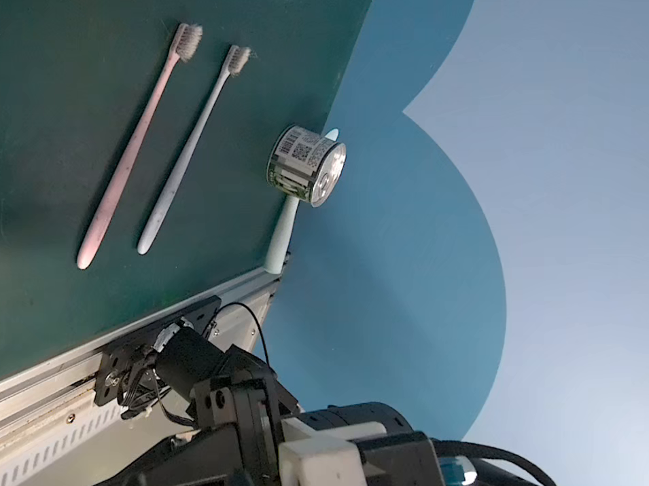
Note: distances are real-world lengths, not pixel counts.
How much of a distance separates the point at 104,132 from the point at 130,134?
0.027 metres

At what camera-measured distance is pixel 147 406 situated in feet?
1.707

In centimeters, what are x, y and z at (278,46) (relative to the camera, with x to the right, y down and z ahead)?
(-4.6, -17.8, 44.3)

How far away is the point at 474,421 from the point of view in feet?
2.372

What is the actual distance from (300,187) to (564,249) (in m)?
0.324

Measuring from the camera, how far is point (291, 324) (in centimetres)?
76.6

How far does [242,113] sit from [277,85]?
0.059 metres

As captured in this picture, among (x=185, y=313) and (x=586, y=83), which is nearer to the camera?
(x=185, y=313)

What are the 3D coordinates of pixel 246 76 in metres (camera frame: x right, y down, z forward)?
(-0.072, -0.143, 0.412)

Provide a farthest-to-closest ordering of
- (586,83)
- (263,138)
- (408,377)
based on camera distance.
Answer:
(408,377) > (586,83) > (263,138)

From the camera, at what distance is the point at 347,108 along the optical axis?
2.174 feet

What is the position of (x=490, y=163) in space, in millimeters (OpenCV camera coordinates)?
(192, -93, 649)

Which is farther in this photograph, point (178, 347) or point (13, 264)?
point (178, 347)

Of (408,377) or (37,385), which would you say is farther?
(408,377)

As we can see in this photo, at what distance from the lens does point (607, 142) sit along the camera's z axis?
0.617m

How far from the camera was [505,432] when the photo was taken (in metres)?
0.714

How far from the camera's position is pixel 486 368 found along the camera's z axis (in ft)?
2.306

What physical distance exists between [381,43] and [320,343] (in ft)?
1.378

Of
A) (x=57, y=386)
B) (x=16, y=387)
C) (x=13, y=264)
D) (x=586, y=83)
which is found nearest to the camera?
(x=13, y=264)

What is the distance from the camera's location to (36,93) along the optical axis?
21.8cm

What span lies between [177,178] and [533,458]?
23.38 inches

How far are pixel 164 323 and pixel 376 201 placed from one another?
1.148 ft

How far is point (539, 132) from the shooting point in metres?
0.630
